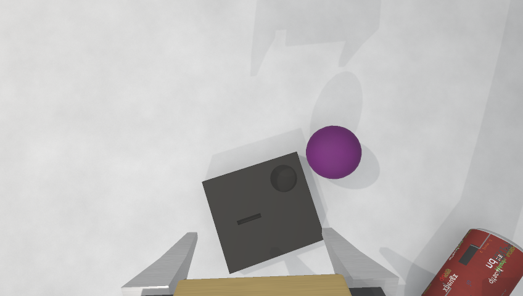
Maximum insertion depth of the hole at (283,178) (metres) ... 0.01
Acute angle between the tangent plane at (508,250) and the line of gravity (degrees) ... 61
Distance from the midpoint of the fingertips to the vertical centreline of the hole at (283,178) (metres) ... 0.05
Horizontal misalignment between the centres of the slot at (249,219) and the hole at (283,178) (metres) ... 0.06
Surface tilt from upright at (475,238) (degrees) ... 3
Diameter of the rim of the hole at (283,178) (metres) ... 0.03
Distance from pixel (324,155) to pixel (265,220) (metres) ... 0.09
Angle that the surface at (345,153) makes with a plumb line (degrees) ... 83
